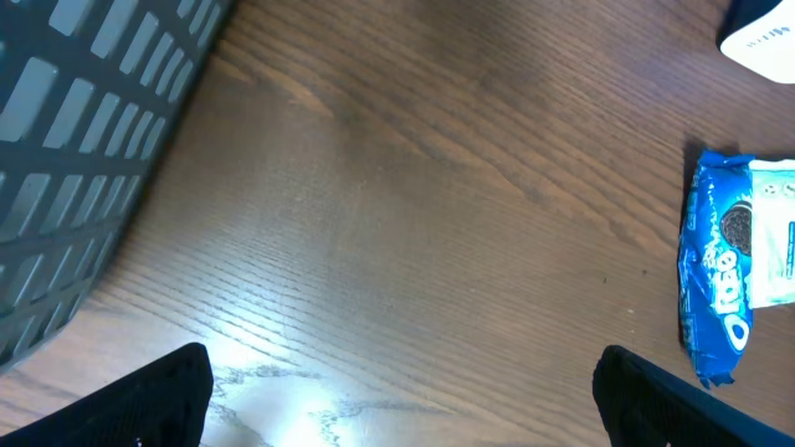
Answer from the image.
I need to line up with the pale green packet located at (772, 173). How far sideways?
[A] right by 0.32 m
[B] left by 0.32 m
A
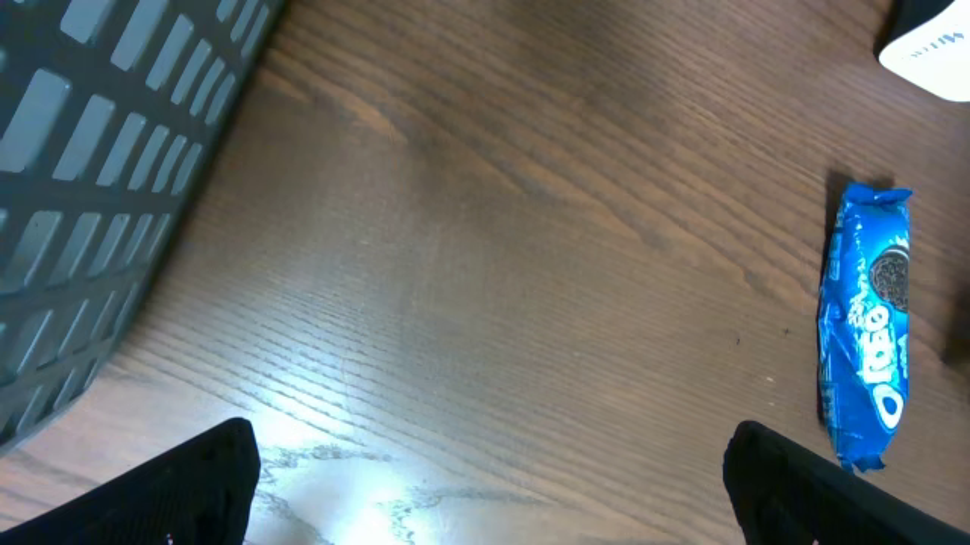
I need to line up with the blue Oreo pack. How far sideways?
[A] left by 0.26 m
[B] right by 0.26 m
B
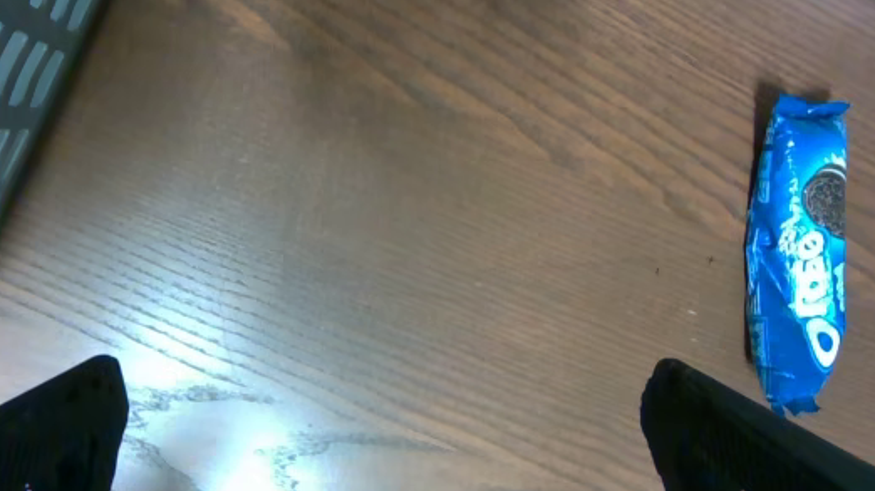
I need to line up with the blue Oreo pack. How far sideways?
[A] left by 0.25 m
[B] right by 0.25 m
B
